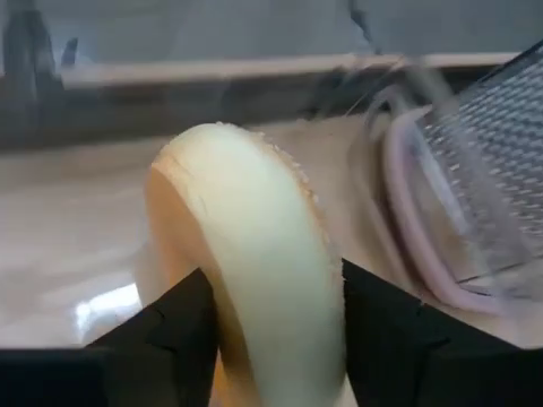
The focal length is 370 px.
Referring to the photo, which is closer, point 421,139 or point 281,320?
point 281,320

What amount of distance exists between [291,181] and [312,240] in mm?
15

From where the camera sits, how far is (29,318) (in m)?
0.138

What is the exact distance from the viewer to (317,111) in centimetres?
23.8

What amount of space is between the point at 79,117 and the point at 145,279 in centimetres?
8.1

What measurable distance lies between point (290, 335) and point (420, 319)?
0.99 inches

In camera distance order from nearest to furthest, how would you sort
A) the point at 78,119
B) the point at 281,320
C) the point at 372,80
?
1. the point at 281,320
2. the point at 78,119
3. the point at 372,80

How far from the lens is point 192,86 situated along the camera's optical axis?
191mm

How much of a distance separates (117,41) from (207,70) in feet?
0.183

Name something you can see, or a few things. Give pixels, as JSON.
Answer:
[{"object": "grater", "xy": [525, 170]}]

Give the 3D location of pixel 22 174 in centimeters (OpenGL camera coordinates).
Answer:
(-11.3, 1.3, -15.7)

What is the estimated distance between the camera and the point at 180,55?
214mm

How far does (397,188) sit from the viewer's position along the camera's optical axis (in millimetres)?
214

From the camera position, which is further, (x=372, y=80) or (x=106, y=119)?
(x=372, y=80)

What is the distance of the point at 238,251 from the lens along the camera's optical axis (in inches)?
3.01

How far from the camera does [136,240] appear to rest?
0.165 m

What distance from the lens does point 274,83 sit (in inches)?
8.33

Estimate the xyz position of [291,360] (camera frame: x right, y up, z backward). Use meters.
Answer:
(0.004, -0.033, -0.077)
